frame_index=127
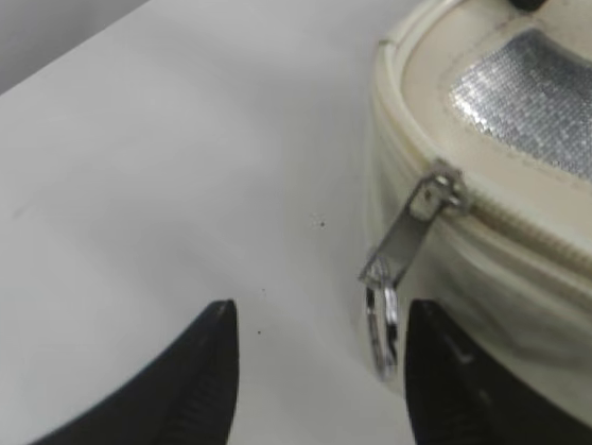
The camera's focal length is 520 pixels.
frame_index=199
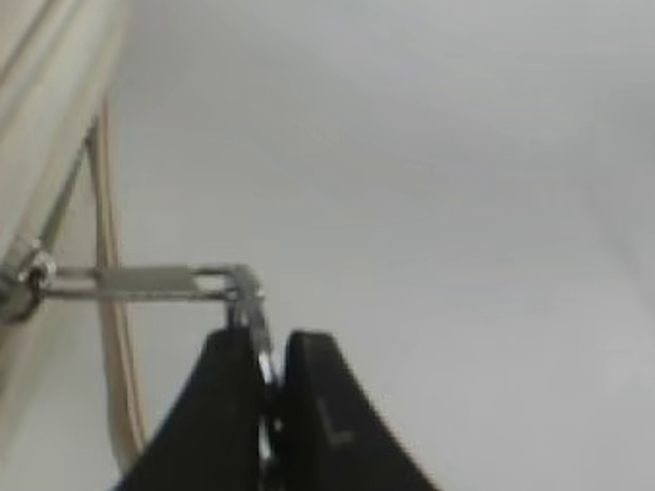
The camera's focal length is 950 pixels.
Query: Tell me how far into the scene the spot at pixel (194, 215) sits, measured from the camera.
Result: 24.6 cm
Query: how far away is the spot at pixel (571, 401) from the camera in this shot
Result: 25.1 cm
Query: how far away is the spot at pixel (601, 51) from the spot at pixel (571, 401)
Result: 11.1 cm
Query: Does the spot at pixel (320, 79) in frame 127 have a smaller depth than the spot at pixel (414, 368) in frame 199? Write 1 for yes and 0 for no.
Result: 0
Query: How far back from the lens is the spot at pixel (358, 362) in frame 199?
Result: 24.3 cm
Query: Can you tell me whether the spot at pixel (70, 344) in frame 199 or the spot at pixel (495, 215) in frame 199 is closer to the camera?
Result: the spot at pixel (70, 344) in frame 199
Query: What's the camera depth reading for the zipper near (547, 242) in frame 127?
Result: 8.8 cm
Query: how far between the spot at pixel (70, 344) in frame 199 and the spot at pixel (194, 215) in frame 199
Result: 4.5 cm
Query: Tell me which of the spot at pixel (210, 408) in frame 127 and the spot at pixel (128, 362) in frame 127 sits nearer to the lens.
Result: the spot at pixel (210, 408) in frame 127
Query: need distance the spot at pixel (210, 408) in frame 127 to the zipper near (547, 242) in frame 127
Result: 6.6 cm
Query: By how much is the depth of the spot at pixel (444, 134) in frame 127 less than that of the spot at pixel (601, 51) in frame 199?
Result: 19.2 cm
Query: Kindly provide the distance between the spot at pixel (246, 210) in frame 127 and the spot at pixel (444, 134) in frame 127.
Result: 16.7 cm
